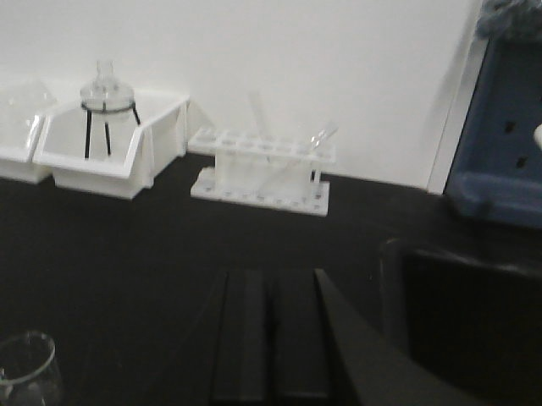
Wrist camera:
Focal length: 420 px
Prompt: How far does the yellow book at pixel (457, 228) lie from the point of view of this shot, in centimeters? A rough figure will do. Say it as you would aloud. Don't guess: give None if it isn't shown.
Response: None

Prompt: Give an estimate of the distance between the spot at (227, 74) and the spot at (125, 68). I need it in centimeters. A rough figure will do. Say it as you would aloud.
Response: nineteen centimetres

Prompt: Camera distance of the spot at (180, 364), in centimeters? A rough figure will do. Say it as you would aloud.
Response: eight centimetres

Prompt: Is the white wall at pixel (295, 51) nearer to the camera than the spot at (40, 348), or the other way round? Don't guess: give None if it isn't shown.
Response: the spot at (40, 348)

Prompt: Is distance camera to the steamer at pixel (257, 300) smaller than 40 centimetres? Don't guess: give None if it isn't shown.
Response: None

